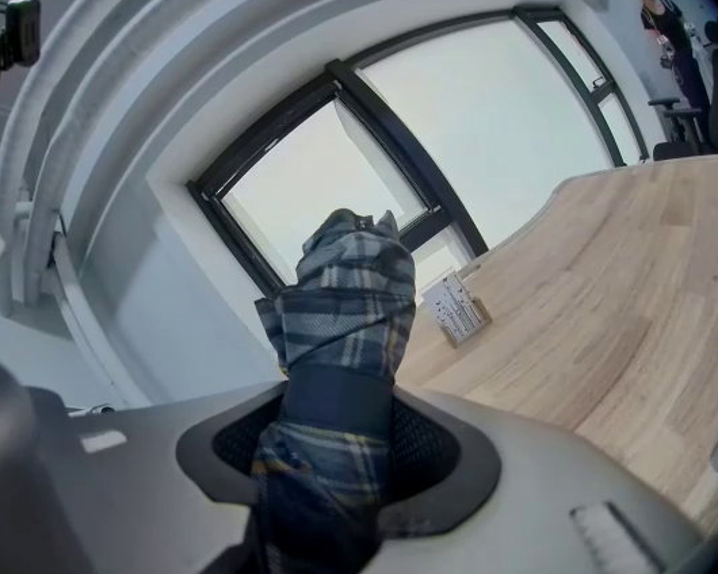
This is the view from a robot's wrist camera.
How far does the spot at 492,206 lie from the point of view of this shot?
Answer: It's roughly 0.864 metres from the lens.
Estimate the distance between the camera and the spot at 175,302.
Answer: About 0.624 metres.
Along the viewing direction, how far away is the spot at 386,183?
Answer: Estimated at 0.890 metres.
